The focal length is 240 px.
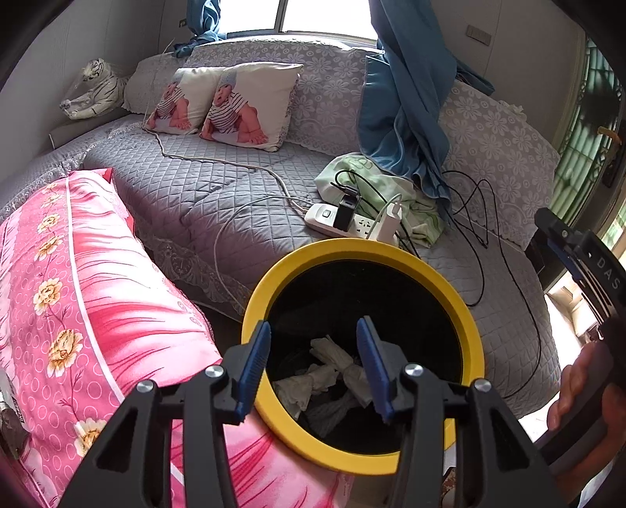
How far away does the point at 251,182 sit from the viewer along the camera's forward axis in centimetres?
58.2

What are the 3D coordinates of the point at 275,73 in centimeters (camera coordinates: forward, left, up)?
(67.0, 13.9, 71.0)

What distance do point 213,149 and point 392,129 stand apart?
0.607m

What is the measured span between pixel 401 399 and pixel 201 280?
0.586m

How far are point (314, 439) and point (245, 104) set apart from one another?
0.964 meters

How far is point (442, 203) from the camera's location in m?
0.543

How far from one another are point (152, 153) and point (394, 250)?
87.3 centimetres

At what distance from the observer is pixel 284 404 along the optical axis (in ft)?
0.903

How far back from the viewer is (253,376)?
0.088 meters

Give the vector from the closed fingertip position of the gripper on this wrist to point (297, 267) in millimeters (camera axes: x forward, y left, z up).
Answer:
(140, 17, 32)

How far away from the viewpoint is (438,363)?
27.7cm

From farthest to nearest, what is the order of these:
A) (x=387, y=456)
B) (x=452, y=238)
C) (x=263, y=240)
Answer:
(x=452, y=238), (x=263, y=240), (x=387, y=456)

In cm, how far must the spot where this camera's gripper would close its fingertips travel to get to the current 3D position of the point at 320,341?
27.9

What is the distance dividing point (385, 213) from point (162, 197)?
0.519m

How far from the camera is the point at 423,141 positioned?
0.600 meters

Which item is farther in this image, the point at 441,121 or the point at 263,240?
the point at 441,121

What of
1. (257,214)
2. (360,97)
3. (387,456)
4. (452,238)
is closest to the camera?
(387,456)

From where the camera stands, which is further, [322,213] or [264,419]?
[322,213]

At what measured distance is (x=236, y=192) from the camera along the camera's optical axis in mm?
537

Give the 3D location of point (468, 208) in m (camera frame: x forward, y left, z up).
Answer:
(0.724, -0.564, 0.207)

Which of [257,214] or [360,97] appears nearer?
[257,214]

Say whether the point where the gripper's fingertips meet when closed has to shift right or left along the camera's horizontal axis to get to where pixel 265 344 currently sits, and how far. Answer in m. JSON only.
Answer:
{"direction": "left", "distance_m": 0.023}

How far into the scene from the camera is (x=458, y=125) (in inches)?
24.45

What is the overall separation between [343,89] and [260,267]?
29.78 inches

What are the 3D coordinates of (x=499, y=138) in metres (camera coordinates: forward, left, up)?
(0.575, -0.664, 0.454)

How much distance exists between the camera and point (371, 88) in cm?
60.7

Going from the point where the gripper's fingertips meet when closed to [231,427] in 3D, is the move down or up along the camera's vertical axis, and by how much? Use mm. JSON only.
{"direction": "down", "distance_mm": 83}
